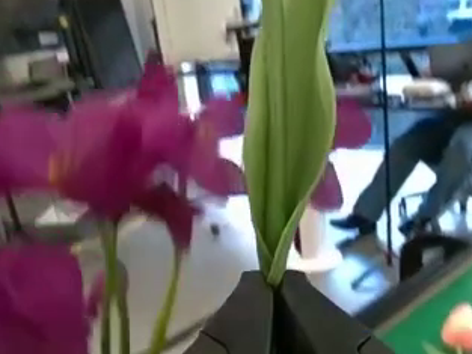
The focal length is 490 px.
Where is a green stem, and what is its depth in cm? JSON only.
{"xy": [288, 83], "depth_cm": 10.1}
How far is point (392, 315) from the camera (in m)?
0.520
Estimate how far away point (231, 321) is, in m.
0.077
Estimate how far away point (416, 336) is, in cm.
48.2
